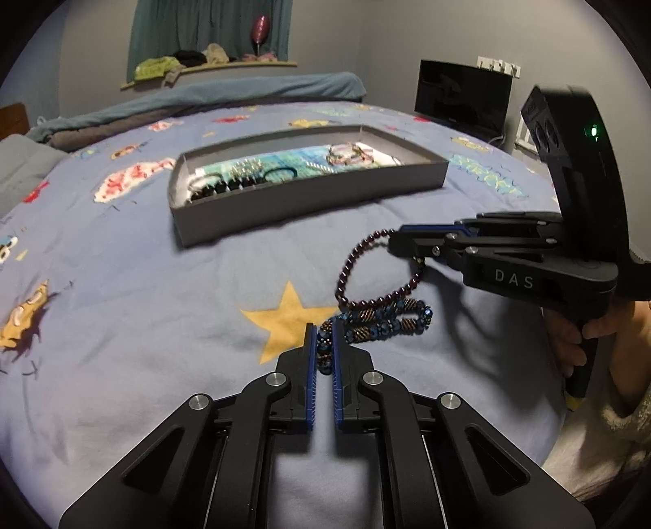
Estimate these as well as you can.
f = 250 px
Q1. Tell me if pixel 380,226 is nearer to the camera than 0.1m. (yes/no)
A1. No.

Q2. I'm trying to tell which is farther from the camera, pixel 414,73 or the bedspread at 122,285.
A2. Pixel 414,73.

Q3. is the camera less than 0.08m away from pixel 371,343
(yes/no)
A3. No.

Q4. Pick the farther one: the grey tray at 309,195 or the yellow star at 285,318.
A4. The grey tray.

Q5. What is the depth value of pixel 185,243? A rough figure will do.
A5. 0.17m.

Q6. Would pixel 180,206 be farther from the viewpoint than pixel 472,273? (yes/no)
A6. Yes.

